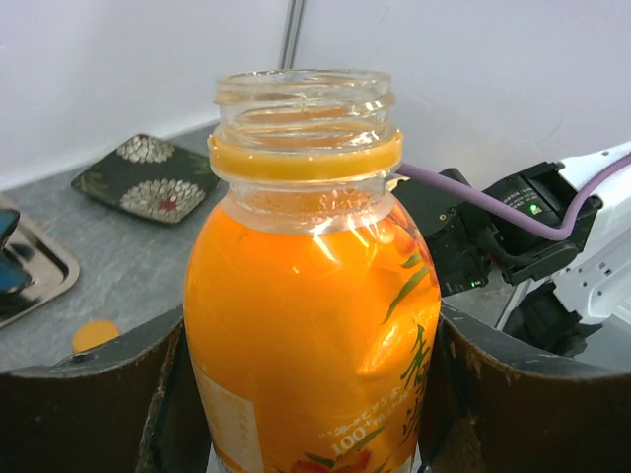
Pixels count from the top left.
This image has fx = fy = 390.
(1) If the upright orange bottle at 296,286 and the orange disc swapped places, would the upright orange bottle at 296,286 end up farther right in the picture?
[1] yes
[2] no
Solution: 2
(2) Which side of the orange disc do I nudge, right or left, so it ends up farther from the middle of the image?
[1] right
[2] left
Solution: 1
(3) Would the orange disc lead if the upright orange bottle at 296,286 and the orange disc got reeled in toward the camera together?
[1] yes
[2] no
Solution: 2
